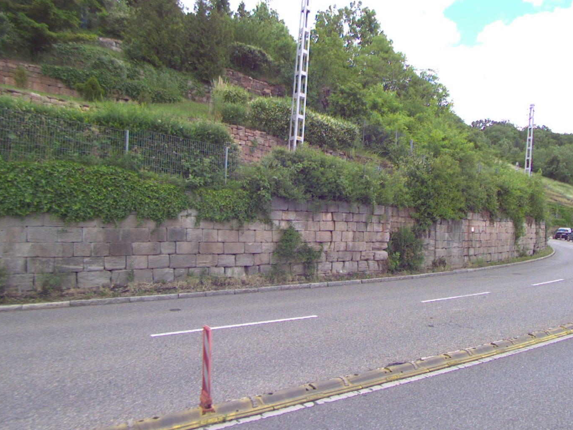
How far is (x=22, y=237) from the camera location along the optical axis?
8.43 meters

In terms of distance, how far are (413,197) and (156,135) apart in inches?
384

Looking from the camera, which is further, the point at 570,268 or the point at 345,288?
the point at 570,268

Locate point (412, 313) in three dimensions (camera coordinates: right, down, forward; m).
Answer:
(2.40, 1.79, 7.75)

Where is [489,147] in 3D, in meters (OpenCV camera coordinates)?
(13.52, -4.30, 27.47)

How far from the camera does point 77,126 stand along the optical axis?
963cm

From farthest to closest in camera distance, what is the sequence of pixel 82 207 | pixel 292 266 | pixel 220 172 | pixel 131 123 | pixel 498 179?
pixel 498 179, pixel 292 266, pixel 220 172, pixel 131 123, pixel 82 207

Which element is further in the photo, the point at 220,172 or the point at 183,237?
the point at 220,172

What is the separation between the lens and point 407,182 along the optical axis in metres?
16.3

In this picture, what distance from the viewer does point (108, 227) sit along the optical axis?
9.21 metres

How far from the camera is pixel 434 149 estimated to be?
17386 millimetres

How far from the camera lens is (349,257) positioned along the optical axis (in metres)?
13.1

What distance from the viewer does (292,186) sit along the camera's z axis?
11.6 metres

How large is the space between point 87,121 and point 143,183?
189 cm

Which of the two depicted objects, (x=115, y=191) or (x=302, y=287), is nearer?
(x=115, y=191)

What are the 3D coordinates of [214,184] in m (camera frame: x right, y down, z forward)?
(-1.84, -0.75, 10.67)

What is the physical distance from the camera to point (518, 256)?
21.5m

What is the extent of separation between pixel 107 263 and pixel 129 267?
0.47m

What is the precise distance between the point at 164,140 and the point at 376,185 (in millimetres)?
7242

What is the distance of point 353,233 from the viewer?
13.2 meters

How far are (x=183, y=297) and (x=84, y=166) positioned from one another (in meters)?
3.43

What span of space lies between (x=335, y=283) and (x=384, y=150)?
9706 mm

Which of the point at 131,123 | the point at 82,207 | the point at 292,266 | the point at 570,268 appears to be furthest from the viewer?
the point at 570,268
